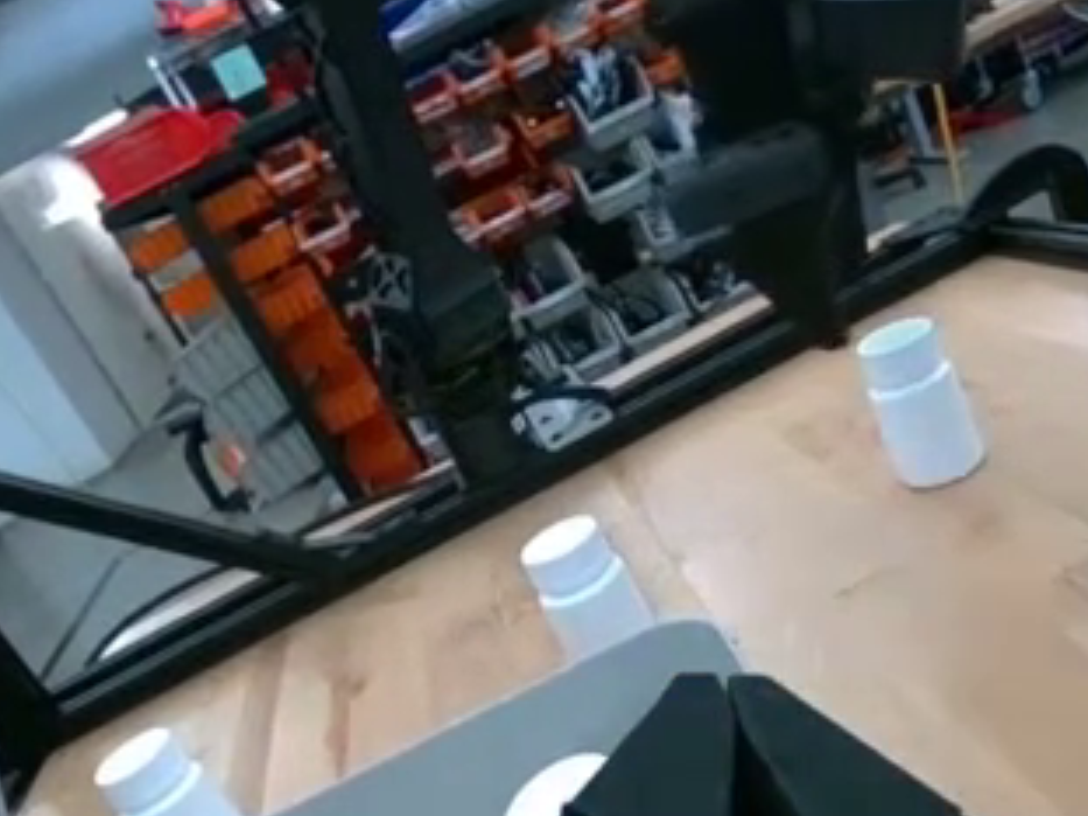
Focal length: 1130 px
the way the white cap at (900, 355) has to move sideways to be horizontally centred in the shot: left.
Centring the bottle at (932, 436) horizontally in the photo means moving it to the left.
